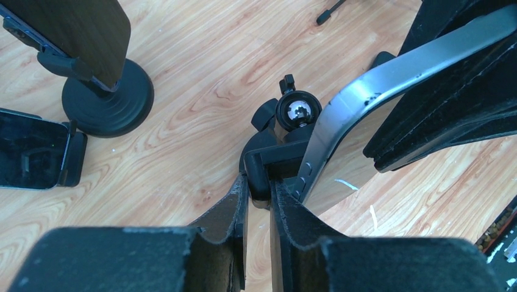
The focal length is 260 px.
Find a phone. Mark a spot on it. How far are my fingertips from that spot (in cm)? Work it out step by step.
Where the fingertips would meet: pixel (260, 179), depth ≈ 14.9 cm
Phone: pixel (35, 138), depth ≈ 25.8 cm
Ahead = object depth - fingertip depth = 25.8 - 14.9 = 10.9 cm
Right of the fingertips ≈ -22.5 cm
Down from the fingertips ≈ -2.8 cm
Distance = √(ahead² + right² + down²) = √(10.9² + (-22.5)² + (-2.8)²) = 25.2 cm
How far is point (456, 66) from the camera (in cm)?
7.2
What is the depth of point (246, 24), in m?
0.389
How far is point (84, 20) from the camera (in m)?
0.176
